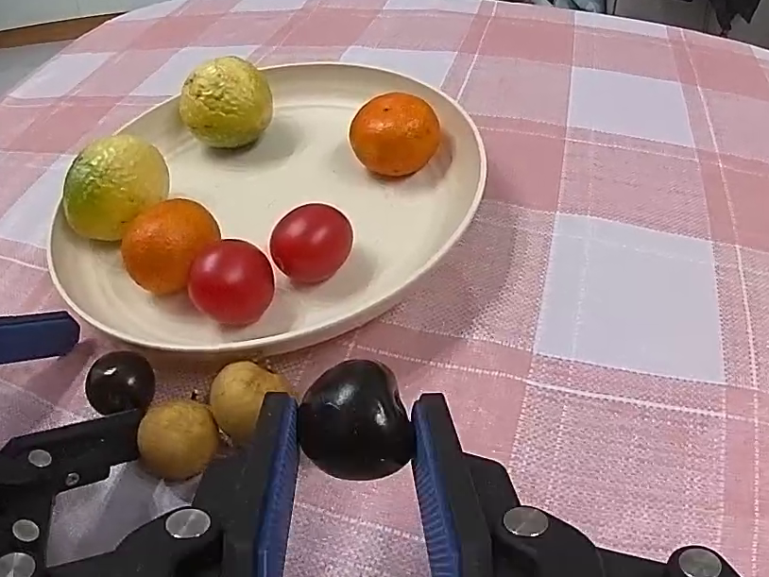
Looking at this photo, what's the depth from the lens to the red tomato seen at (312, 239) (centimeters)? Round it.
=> 21 cm
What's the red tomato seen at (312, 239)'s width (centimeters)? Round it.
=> 3 cm
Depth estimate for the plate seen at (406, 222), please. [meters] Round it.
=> 0.24 m
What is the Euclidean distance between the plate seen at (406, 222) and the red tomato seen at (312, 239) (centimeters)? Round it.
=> 5 cm
